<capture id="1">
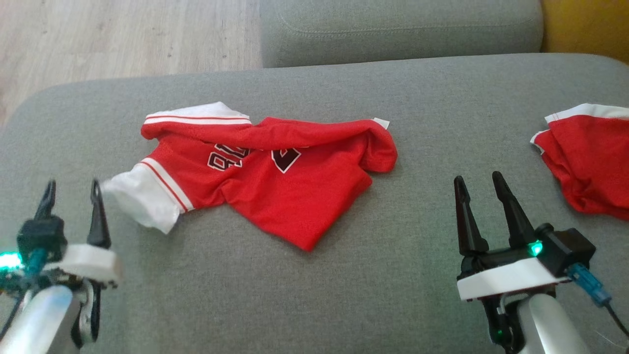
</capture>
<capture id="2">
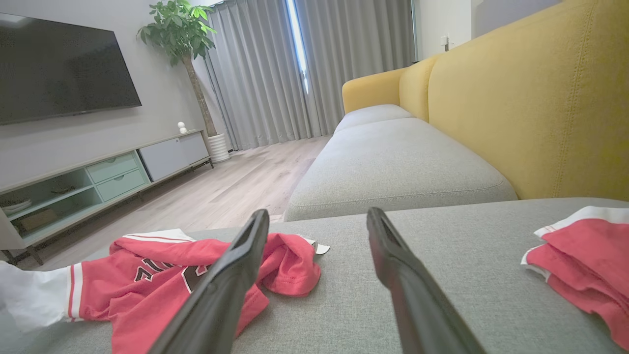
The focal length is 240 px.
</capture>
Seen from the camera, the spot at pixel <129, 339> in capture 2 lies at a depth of 0.8 ft.
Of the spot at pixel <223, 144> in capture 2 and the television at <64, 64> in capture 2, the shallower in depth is the television at <64, 64> in capture 2.
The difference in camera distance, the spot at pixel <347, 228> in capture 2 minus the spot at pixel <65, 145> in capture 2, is -4.8 ft.
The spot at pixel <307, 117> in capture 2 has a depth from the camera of 12.1 ft.
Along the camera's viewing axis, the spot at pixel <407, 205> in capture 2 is 1.8 ft out.
